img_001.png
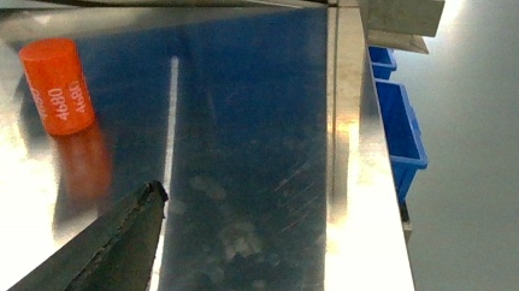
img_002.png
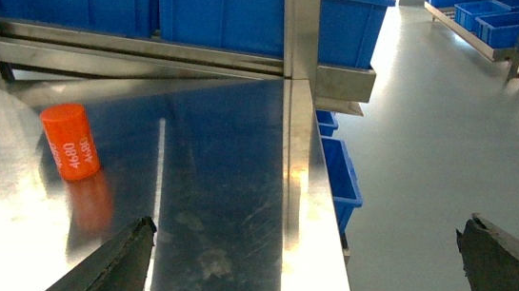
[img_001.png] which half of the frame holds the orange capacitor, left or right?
left
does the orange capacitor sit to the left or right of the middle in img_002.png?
left
